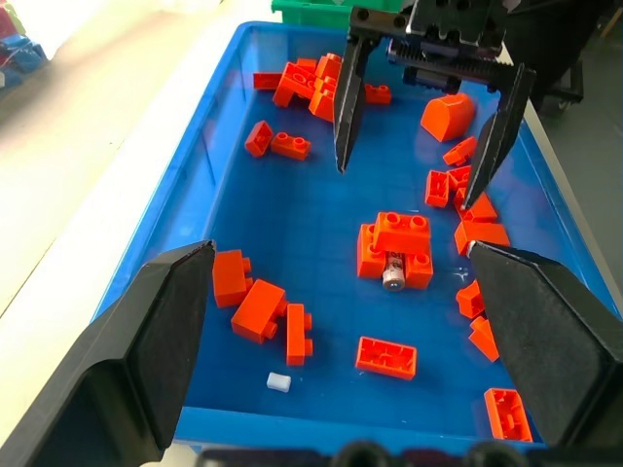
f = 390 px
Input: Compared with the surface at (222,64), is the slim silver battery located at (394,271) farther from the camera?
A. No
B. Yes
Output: A. No
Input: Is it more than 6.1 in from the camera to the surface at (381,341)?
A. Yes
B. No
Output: A. Yes
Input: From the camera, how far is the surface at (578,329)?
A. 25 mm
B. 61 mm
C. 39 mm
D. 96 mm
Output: B. 61 mm
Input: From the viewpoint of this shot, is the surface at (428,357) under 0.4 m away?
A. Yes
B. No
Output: A. Yes
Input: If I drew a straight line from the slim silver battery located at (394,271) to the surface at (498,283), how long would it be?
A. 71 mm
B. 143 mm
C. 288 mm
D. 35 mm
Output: B. 143 mm
